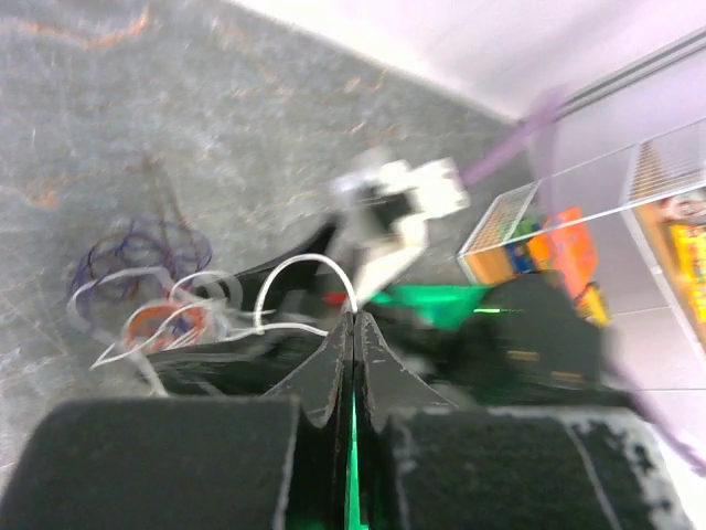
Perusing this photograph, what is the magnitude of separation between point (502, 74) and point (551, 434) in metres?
0.857

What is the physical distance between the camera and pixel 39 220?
328 mm

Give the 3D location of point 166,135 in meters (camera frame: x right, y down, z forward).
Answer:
(-0.184, -0.124, 0.408)

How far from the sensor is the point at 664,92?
0.779m

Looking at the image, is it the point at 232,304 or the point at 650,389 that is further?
the point at 650,389

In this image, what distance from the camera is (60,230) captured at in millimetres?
335

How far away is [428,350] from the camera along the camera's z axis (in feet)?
0.793

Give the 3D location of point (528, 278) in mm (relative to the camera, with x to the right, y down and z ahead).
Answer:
(81, 6, 206)

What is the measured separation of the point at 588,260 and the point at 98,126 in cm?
69.7

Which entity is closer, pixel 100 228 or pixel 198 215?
pixel 100 228

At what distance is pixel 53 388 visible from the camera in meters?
0.311

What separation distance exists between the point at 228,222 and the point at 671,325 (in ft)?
2.488

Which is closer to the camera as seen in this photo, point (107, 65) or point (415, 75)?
point (107, 65)

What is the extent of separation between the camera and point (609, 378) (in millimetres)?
187

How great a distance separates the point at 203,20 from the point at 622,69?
75.7 centimetres

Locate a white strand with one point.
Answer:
[316,257]

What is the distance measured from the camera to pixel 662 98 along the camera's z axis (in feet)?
2.564

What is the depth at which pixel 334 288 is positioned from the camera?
0.741ft
